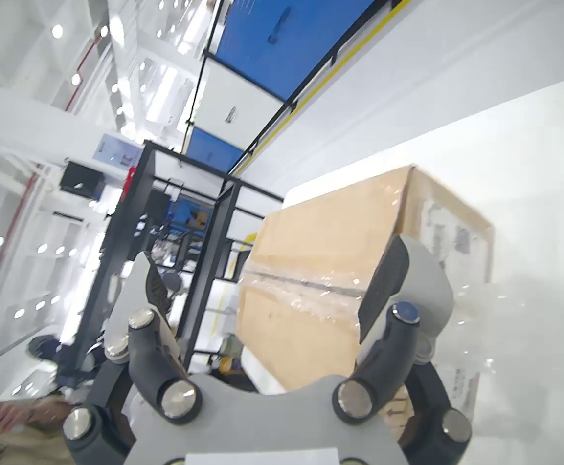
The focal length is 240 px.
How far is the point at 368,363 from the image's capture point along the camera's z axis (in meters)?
0.066

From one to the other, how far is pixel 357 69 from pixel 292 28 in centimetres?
78.9

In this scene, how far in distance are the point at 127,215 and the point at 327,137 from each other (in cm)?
164.2

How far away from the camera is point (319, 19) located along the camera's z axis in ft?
6.385

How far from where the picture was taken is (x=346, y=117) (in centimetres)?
180.1

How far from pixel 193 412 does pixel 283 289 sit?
0.270 m

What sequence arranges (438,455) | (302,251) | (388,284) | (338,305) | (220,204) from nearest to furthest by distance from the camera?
(438,455), (388,284), (338,305), (302,251), (220,204)

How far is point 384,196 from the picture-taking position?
0.216 meters

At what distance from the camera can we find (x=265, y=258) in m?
0.400

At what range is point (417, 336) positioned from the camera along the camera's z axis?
70 mm

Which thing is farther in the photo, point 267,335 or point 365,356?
point 267,335

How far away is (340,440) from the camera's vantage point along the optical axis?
0.169 feet

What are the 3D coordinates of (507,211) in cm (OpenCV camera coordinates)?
(25.9, -2.3, 26.2)

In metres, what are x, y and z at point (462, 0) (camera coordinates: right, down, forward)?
(0.976, -1.250, 1.111)

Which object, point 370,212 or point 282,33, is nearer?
point 370,212

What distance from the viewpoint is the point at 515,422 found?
202 mm

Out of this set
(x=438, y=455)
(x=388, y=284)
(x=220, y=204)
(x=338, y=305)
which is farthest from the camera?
(x=220, y=204)

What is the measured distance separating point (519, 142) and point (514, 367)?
25.3 cm

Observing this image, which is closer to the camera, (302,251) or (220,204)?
(302,251)

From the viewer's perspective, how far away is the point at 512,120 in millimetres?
278

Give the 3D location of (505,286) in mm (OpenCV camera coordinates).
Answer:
(240, 59, 246)

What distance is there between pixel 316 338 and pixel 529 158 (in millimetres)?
317

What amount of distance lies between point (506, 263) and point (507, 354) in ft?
0.307
